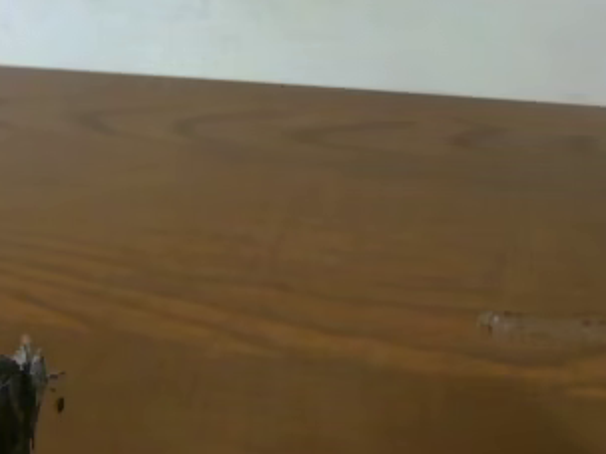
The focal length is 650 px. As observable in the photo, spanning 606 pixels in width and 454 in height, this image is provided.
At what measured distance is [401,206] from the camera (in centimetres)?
44.9

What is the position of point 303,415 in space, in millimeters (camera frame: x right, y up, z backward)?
(1, -87, -305)

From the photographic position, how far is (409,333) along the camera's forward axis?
34.6 cm

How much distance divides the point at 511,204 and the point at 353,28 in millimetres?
239

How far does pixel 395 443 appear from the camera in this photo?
0.952ft

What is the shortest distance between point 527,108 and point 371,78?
0.147m

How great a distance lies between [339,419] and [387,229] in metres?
0.154

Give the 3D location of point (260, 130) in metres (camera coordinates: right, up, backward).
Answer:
(-0.036, 0.083, -0.550)

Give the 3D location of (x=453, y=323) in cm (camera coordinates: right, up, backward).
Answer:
(8.2, -5.2, -35.0)

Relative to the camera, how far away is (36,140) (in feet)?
1.797

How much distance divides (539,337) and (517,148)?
21.8 cm

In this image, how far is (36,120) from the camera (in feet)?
1.908

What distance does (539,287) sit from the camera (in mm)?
370

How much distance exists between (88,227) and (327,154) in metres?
0.188

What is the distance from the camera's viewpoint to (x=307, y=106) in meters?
0.590

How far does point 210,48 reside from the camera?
2.063 ft

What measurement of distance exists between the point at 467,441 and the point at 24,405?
234 millimetres

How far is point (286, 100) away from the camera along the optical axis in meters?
0.600

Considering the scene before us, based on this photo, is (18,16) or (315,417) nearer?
(315,417)

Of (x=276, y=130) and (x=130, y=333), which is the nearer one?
(x=130, y=333)

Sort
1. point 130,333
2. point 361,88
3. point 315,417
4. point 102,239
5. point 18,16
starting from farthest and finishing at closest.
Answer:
point 18,16
point 361,88
point 102,239
point 130,333
point 315,417

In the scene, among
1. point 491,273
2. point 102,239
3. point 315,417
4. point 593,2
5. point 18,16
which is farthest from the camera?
point 18,16

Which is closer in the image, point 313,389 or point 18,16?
point 313,389
